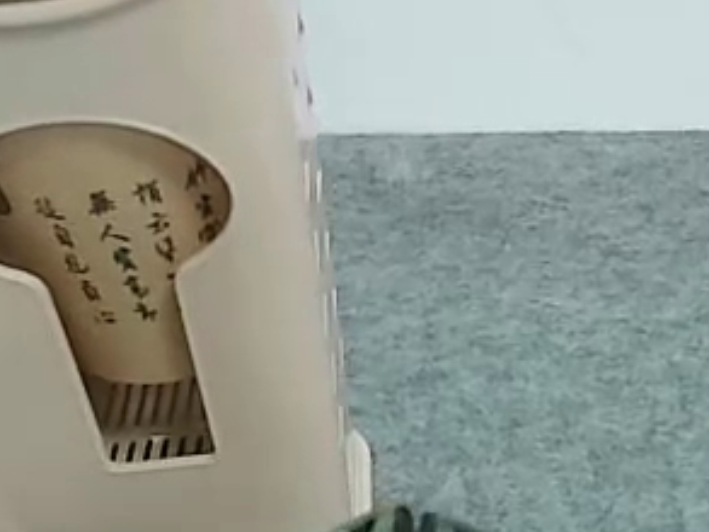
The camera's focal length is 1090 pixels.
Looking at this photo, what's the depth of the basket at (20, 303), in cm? 20.4 centimeters
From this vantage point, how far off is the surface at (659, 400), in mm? 310 millimeters
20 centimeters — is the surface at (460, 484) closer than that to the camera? no
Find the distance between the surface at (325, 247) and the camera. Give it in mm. 235 millimeters
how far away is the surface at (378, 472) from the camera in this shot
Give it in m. 0.298 meters
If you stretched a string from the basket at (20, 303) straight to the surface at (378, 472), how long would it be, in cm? 12.5 centimeters
